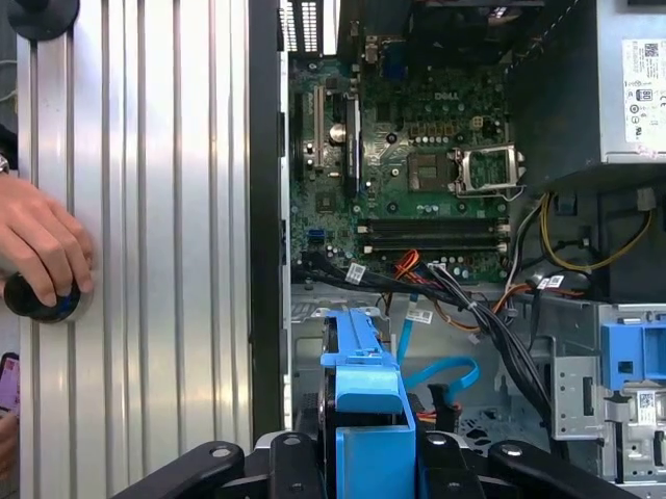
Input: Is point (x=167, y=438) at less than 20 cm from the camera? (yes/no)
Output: No
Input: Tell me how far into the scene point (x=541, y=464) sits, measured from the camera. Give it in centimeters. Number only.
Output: 10.2
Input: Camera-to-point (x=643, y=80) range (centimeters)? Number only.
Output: 30.7
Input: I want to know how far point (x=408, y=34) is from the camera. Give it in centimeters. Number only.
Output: 38.4
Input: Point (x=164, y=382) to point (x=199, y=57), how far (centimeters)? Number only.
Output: 36.4
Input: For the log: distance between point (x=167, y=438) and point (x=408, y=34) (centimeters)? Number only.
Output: 48.6
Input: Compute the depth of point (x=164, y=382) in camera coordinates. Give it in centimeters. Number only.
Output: 45.3
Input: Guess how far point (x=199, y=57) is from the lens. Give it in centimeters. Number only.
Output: 46.0
